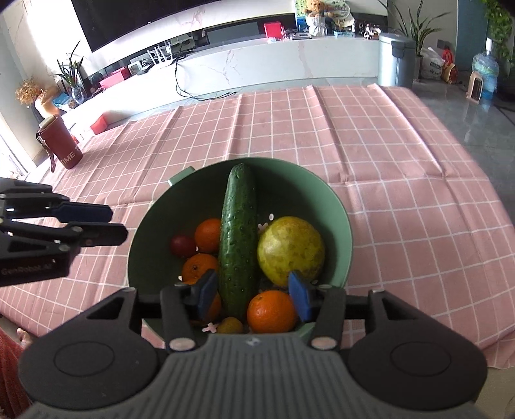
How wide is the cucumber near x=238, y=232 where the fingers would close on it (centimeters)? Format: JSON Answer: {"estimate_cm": 3.6}
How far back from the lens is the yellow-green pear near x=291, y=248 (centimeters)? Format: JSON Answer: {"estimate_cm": 19.8}
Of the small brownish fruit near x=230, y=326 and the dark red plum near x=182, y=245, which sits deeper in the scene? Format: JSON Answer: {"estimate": "dark red plum"}
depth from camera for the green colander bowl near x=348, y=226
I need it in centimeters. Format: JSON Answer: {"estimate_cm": 17.8}
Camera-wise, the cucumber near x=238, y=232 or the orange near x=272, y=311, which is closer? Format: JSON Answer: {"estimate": "orange"}
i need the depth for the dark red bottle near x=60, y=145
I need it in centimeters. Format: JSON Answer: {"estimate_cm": 47.9}
